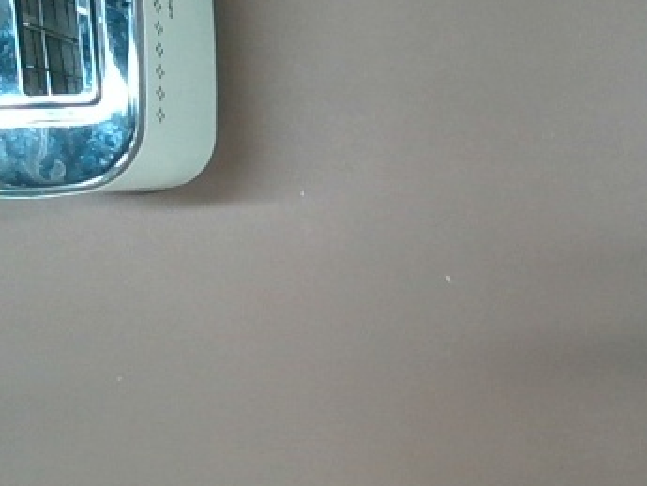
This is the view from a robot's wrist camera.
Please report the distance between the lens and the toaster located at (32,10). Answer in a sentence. The z-distance from the camera to the toaster located at (32,10) is 461 mm.
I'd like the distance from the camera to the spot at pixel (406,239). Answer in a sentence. The spot at pixel (406,239) sits 599 mm from the camera.
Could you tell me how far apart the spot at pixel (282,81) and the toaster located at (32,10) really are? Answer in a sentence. In the real scene, the spot at pixel (282,81) and the toaster located at (32,10) are separated by 198 mm, point to point.
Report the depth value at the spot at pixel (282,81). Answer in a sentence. The z-distance from the camera to the spot at pixel (282,81) is 602 mm.
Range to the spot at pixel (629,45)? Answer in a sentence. The camera's distance to the spot at pixel (629,45) comes out to 561 mm.
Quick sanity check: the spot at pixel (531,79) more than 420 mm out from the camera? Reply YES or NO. YES
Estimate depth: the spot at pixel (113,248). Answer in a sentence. Looking through the camera, the spot at pixel (113,248) is about 633 mm away.
